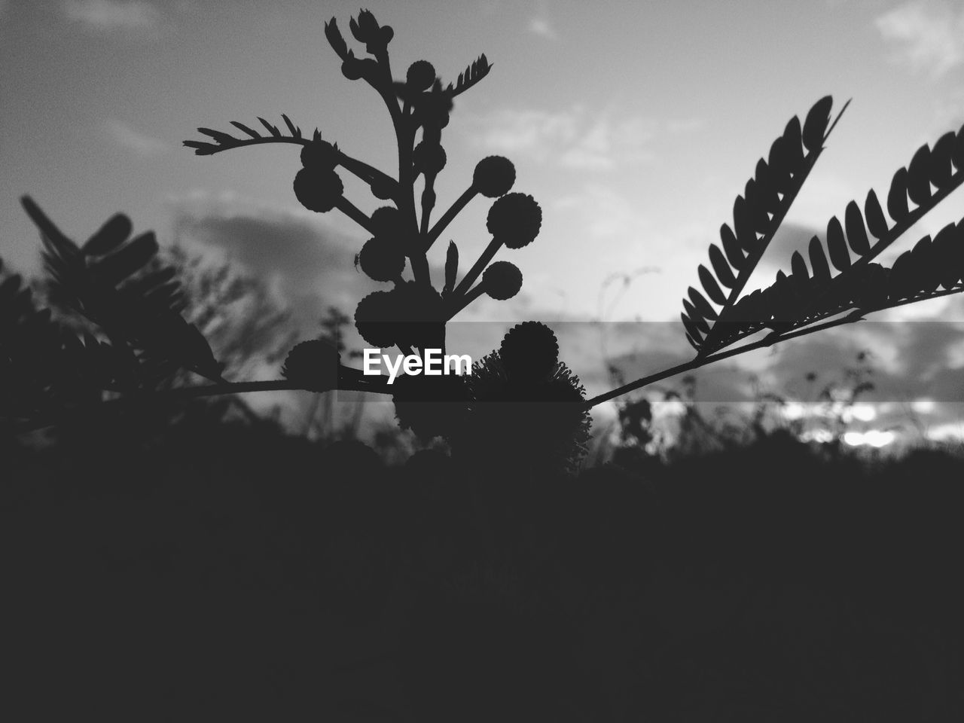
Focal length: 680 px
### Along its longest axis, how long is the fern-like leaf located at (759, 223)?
4.3 cm

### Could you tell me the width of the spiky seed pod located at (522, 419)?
2.0 cm

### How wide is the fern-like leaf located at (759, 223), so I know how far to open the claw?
1.3 cm

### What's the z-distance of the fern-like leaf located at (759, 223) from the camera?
10.3 cm

